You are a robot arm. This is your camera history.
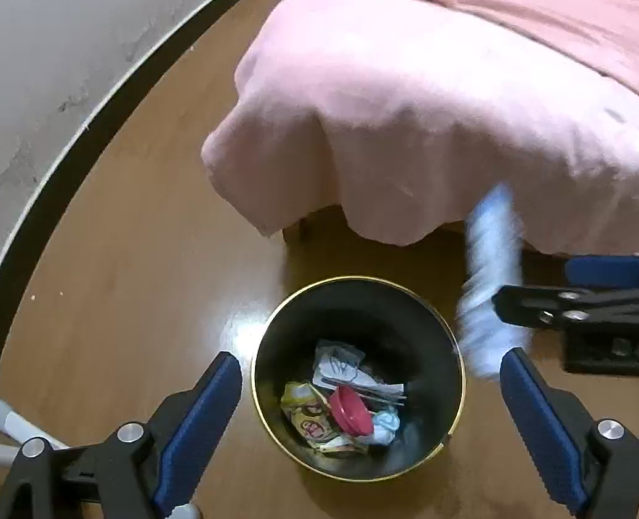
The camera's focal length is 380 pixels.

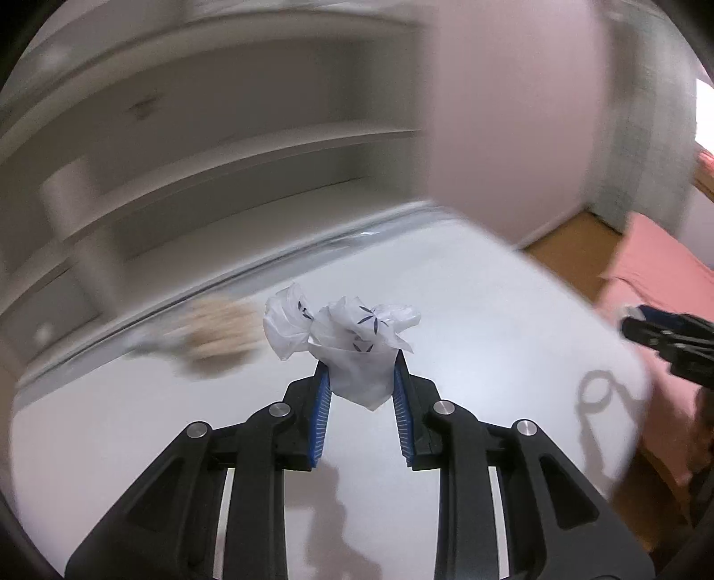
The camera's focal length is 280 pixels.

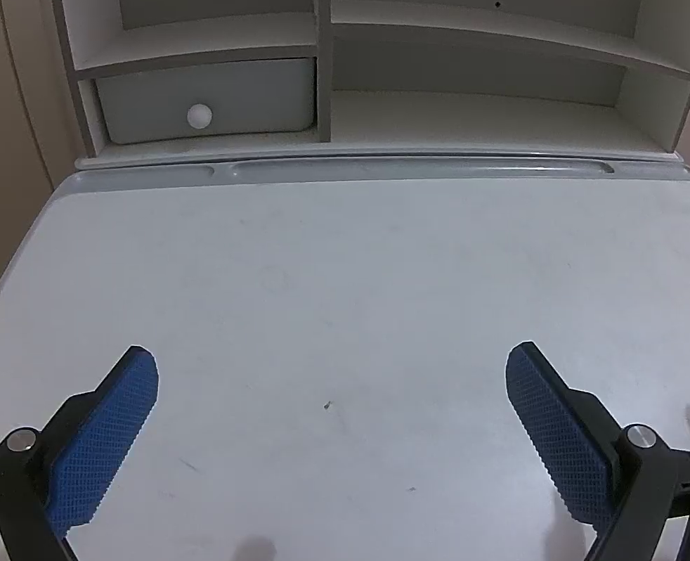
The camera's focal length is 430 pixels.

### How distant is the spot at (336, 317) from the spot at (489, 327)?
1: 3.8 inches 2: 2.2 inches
1: 3.8 inches

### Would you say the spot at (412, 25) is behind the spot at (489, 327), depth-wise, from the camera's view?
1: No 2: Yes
2: Yes

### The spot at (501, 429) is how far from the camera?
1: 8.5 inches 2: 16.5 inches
1: 8.5 inches

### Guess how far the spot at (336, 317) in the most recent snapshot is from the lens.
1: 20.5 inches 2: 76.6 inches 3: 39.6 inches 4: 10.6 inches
4: 10.6 inches

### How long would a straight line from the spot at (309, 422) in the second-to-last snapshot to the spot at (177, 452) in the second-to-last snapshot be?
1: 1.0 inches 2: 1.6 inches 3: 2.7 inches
2: 1.6 inches

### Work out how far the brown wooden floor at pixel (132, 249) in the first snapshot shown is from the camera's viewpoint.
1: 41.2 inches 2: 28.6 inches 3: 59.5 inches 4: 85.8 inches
2: 28.6 inches

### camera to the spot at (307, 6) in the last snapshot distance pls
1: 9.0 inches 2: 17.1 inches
2: 17.1 inches

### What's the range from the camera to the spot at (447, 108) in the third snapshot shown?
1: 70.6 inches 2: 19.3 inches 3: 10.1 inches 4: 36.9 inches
2: 19.3 inches

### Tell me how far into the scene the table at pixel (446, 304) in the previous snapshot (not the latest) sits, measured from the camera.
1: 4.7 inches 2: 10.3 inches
2: 10.3 inches

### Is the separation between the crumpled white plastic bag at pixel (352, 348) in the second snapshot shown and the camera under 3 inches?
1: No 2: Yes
1: No

